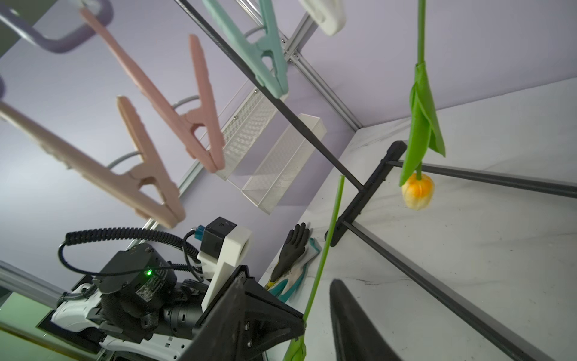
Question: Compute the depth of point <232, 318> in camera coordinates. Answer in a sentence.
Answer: Point <232, 318> sits about 7.7 cm away.

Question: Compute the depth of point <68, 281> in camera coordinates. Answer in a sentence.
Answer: Point <68, 281> sits about 60.2 cm away.

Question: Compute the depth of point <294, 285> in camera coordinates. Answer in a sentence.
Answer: Point <294, 285> sits about 52.0 cm away.

